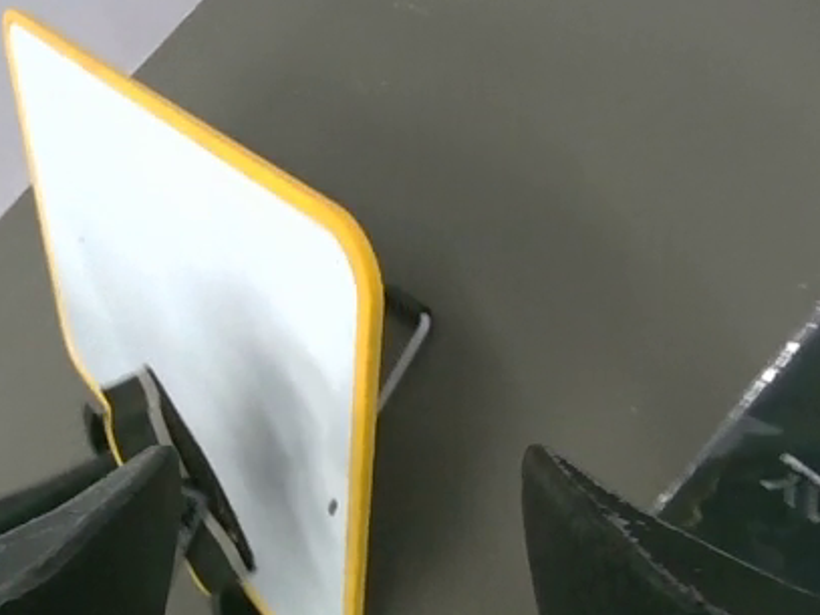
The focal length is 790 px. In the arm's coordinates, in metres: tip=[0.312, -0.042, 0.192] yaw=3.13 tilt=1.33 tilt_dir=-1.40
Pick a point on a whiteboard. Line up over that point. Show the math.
Whiteboard: at (204, 269)
Where the gripper would land: (651, 565)
Error right in the image ≈ -0.109 m
Error up in the image ≈ 0.100 m
Image right, in the arm's axes = (cos(yaw), sin(yaw)) = (cos(3.13), sin(3.13)) = (-1.000, 0.012)
Image up, in the arm's axes = (-sin(yaw), cos(yaw)) = (-0.012, -1.000)
Move = error right × image right + error up × image up = -0.109 × (-1.000, 0.012) + 0.100 × (-0.012, -1.000) = (0.108, -0.101) m
New position = tip + move = (0.312, -0.042) + (0.108, -0.101) = (0.420, -0.143) m
Distance to move = √(0.108² + (-0.101)²) = 0.148 m
Lined up already (within 0.02 m)? 0.148 ≥ 0.02, so no
